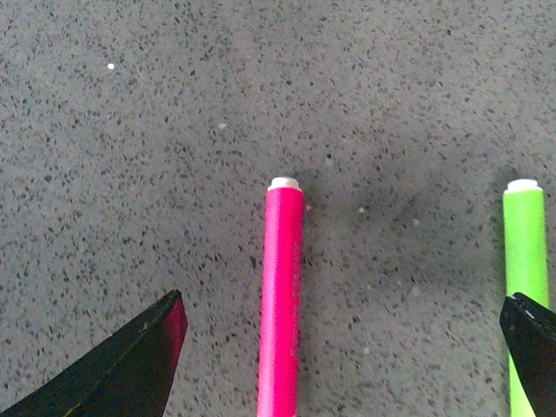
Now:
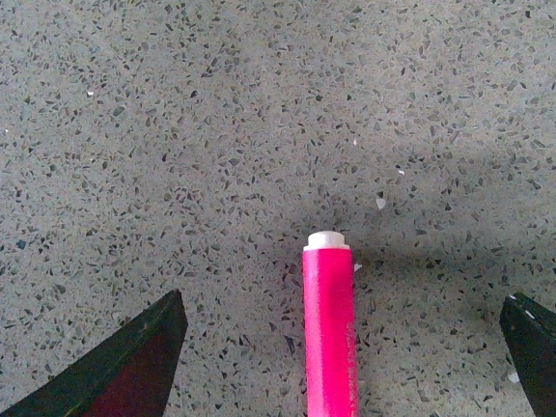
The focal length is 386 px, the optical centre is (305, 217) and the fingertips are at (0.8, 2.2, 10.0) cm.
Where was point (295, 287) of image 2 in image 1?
[260, 220]
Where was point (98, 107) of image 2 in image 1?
[117, 77]
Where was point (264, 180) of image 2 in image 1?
[242, 140]
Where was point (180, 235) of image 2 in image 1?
[174, 177]
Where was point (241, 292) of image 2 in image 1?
[219, 222]
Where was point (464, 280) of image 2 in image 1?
[386, 221]
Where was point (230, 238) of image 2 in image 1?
[213, 182]
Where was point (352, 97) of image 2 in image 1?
[314, 84]
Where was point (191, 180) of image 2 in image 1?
[186, 137]
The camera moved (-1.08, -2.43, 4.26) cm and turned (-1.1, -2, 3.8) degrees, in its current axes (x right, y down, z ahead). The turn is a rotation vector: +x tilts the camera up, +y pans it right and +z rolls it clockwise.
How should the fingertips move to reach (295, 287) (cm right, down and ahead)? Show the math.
In image 1: (260, 220)
Lens distortion: small
Without the rotation = (260, 220) rotated by (1.1, 2, -3.8) degrees = (274, 215)
Shift in y = 215 - 287 = -72 px
Pixels from centre = 215 - 217 = -2 px
Depth = (focal length * move down - pixels from centre * move ahead) / shift = (386 * (-2.43) - (-2) * 4.26) / (-72) = (-937.98 - (-8.52)) / (-72) = -929.46 / (-72) = 12.9 cm
Right of the camera = (x - centre x) * depth / focal length = (295 - 305) * 12.9 / 386 = -0.3 cm
Down from the camera = (y - centre y) * depth / focal length = (287 - 217) * 12.9 / 386 = 2.3 cm
From the fingertips = (right, down, depth) - fingertips = (-0.3, 2.3, 12.9) - (0.8, 2.2, 10.0) = (-1.1, 0.1, 2.9) cm
Between the fingers? no
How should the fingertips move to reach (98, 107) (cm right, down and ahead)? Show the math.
In image 1: (117, 77)
Lens distortion: small
Without the rotation = (117, 77) rotated by (1.1, 2, -3.8) degrees = (123, 83)
Shift in x = 123 - 98 = 25 px
Pixels from centre = 123 - 305 = -182 px
Depth = (focal length * move right - pixels from centre * move ahead) / shift = (386 * (-1.08) - (-182) * 4.26) / 25 = (-416.88 - (-775.32)) / 25 = 358.44 / 25 = 14.3 cm
Right of the camera = (x - centre x) * depth / focal length = (98 - 305) * 14.3 / 386 = -7.7 cm
Down from the camera = (y - centre y) * depth / focal length = (107 - 217) * 14.3 / 386 = -4.1 cm
From the fingertips = (right, down, depth) - fingertips = (-7.7, -4.1, 14.3) - (0.8, 2.2, 10.0) = (-8.5, -6.3, 4.3) cm
Between the fingers? no
